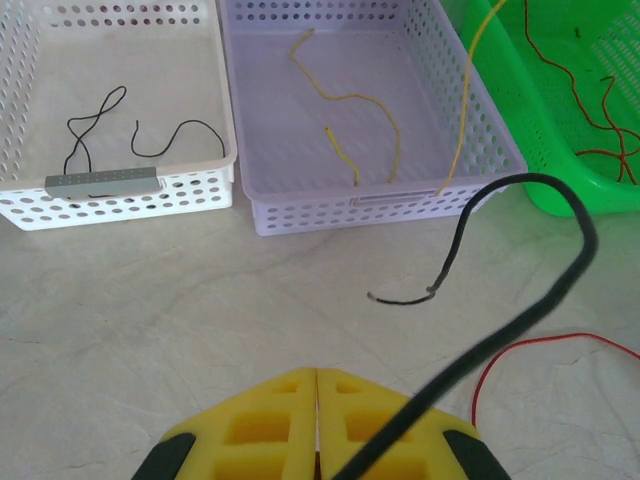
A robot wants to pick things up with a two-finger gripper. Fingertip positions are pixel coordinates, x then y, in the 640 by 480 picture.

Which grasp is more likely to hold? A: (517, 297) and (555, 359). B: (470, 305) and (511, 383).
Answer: B

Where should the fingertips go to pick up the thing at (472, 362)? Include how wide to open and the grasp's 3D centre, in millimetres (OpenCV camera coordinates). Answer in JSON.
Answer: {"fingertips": [[463, 322], [499, 376]], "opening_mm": 30, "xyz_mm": [85, 55, 198]}

